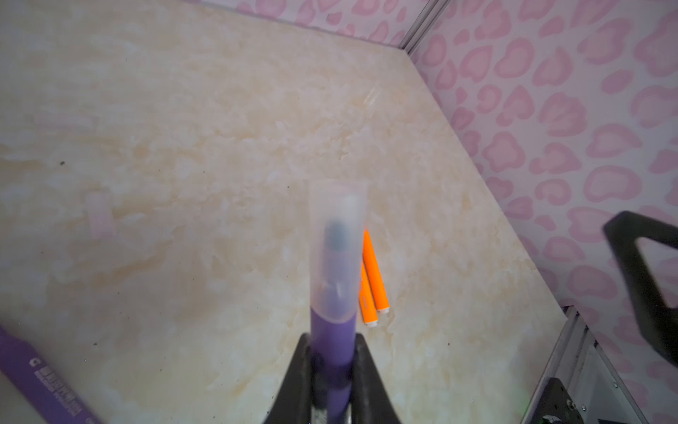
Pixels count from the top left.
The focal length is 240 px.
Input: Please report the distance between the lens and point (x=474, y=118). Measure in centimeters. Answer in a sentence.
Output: Relative to the camera, point (x=474, y=118) sits at a depth of 60.4 centimetres.
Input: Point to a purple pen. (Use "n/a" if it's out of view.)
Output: (x=331, y=330)
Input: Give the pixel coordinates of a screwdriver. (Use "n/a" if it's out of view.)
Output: n/a
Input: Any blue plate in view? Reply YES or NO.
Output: NO
